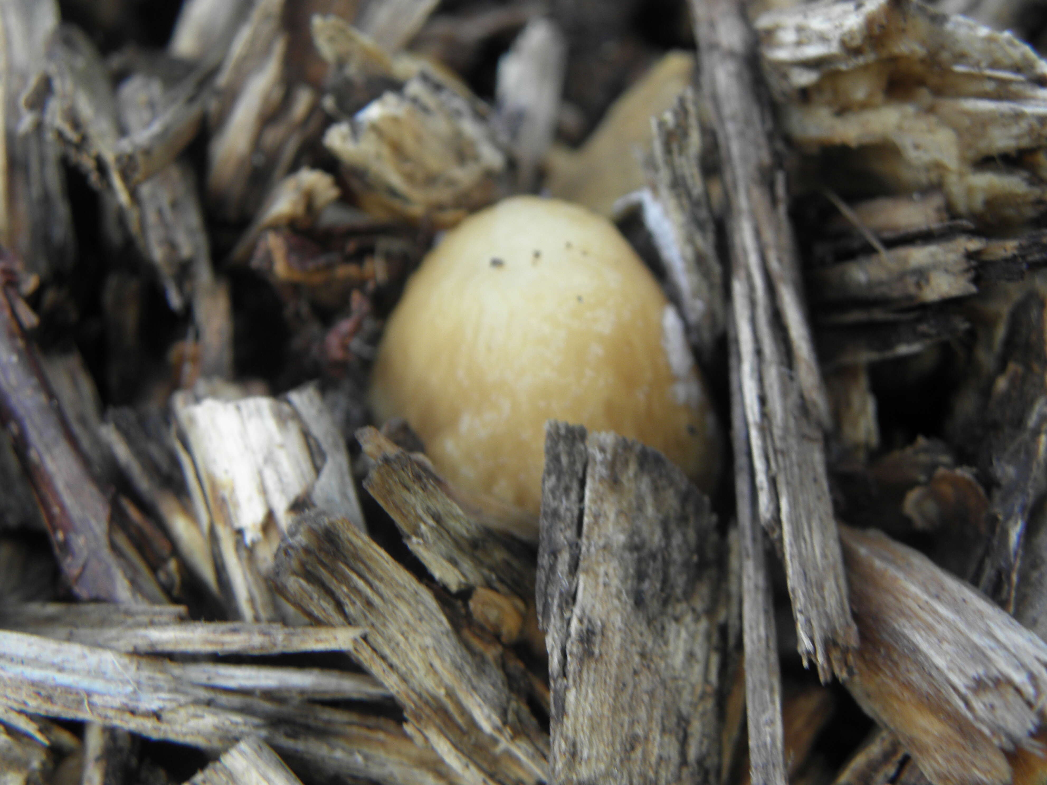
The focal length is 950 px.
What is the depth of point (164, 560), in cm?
6.5
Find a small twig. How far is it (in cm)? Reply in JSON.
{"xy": [855, 222], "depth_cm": 6.9}
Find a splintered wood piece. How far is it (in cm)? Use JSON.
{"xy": [688, 223], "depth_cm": 7.3}
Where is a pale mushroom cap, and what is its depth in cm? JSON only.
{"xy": [537, 351], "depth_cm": 6.9}
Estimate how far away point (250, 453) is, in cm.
6.4
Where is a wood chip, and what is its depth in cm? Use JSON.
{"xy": [262, 483], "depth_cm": 6.3}
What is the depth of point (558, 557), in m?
0.058
